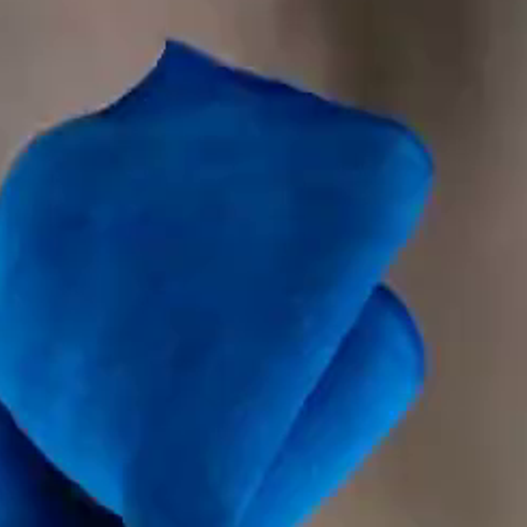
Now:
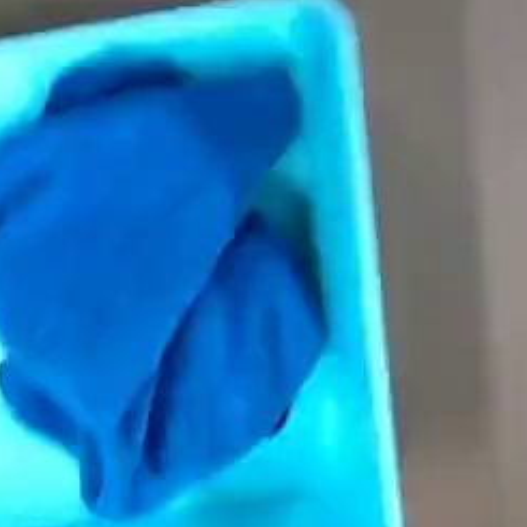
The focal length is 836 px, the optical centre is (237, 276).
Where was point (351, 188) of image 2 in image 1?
out of view
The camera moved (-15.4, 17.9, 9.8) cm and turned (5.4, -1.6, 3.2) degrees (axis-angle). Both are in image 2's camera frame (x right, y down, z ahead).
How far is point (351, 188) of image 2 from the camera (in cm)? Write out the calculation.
Match in image 1: out of view, so can't triangulate
Estimated depth ~ 25.3 cm
